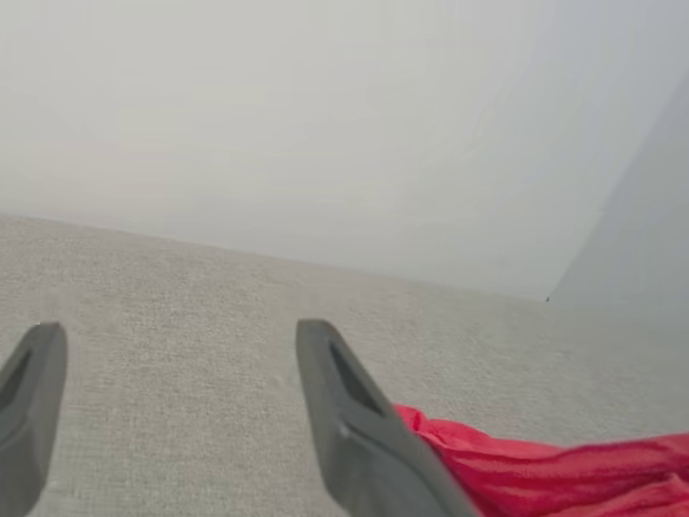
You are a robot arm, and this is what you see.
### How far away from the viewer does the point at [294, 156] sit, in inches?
approx. 24.7 inches

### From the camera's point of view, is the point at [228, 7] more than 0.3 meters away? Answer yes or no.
yes

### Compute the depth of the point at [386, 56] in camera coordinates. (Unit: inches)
approx. 23.9 inches

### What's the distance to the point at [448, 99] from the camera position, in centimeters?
approx. 65.8 centimeters

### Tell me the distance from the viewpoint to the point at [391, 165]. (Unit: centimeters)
approx. 67.5 centimeters

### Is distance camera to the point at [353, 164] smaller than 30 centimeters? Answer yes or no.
no

